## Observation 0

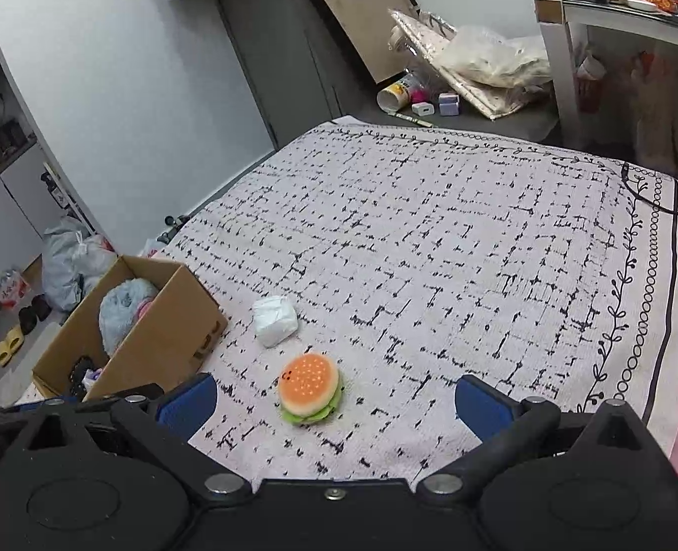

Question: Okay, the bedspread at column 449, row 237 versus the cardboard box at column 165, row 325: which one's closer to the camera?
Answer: cardboard box

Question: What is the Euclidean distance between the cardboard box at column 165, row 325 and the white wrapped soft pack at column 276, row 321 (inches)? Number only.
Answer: 4.3

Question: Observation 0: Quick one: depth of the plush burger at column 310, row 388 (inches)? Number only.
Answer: 11.0

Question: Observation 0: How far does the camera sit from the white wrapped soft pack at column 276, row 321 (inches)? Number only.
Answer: 13.8

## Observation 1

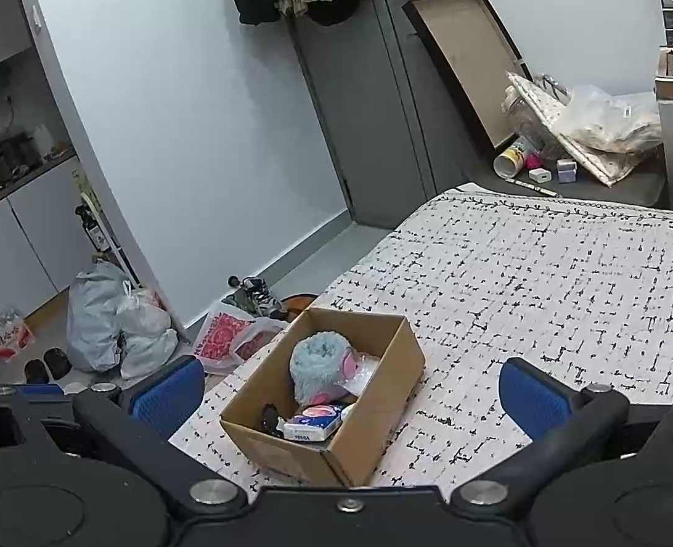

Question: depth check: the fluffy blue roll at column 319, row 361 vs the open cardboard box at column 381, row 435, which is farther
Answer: fluffy blue roll

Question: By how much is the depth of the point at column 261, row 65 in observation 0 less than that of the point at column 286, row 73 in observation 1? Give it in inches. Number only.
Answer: 10.9

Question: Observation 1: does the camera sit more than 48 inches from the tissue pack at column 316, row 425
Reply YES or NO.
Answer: NO

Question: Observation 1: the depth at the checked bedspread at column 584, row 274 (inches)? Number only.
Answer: 23.8

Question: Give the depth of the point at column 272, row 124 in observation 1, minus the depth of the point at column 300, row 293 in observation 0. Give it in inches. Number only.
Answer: 51.9

